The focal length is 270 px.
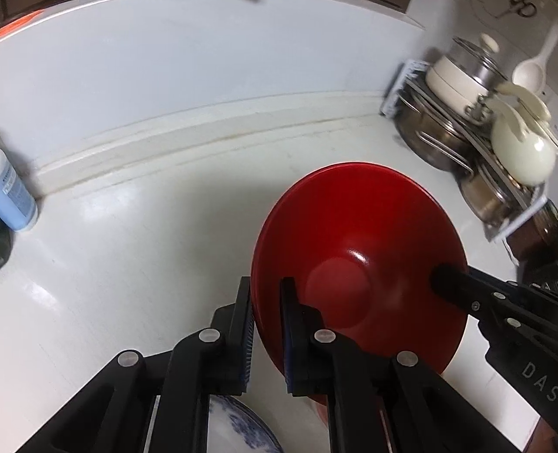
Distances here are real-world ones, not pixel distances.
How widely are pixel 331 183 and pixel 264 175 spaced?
0.860 ft

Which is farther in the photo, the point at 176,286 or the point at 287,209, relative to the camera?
the point at 176,286

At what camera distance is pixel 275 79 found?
1.226 ft

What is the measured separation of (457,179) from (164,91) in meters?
0.60

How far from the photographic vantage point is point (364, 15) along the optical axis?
0.32 meters

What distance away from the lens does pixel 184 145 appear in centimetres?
37.5

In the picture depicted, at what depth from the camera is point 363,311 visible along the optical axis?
0.502 feet

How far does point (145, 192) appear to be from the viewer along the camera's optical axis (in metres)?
0.33

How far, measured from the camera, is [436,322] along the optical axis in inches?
4.72

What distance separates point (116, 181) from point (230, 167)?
17.1cm

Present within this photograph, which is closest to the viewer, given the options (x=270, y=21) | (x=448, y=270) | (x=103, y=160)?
(x=448, y=270)

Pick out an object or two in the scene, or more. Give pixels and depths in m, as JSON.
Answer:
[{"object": "blue-patterned plate", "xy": [246, 444], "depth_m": 0.186}, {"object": "glossy red bowl", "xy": [359, 226], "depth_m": 0.156}, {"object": "white counter", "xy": [119, 270], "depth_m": 0.267}]

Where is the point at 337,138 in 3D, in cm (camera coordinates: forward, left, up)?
(47.4, -11.0, 16.3)

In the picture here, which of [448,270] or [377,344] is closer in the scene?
[448,270]

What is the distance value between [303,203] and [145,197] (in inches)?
10.75

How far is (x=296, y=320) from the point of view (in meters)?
0.08

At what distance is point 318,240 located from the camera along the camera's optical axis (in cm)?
15.0

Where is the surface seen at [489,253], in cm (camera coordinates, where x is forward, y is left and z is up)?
(41.5, -42.3, -5.9)
